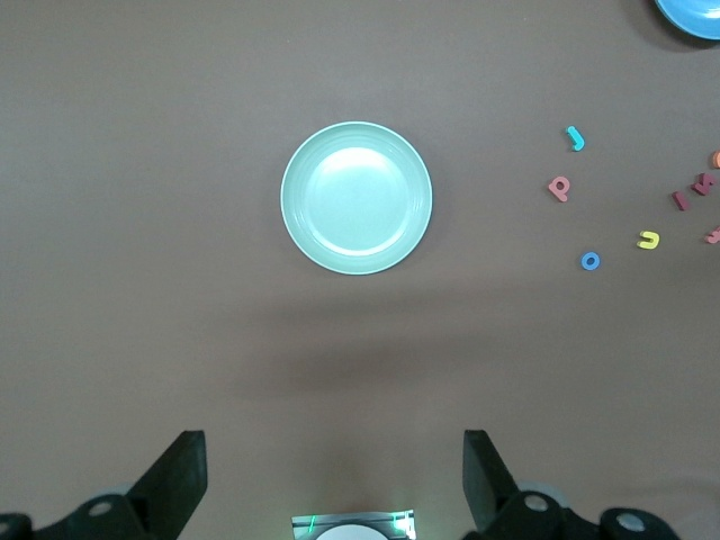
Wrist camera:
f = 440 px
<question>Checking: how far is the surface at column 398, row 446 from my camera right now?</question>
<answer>~26.1 in</answer>
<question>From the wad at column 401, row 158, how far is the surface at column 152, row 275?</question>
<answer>I'd need a view that shows the wad, and this one doesn't.</answer>
